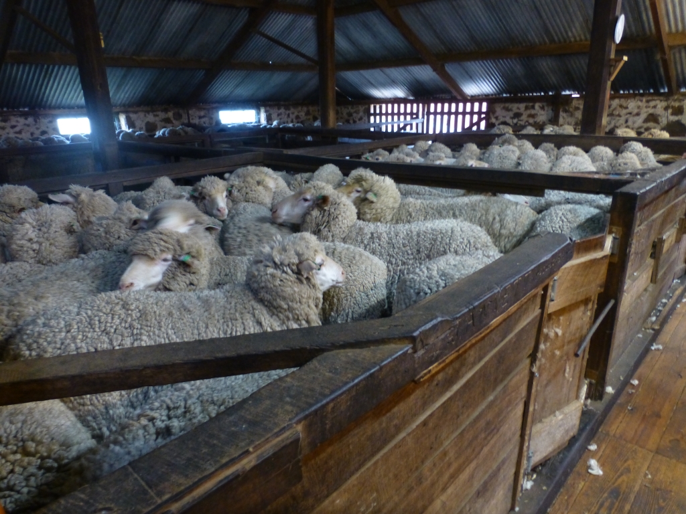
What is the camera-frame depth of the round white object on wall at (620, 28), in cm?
496.9
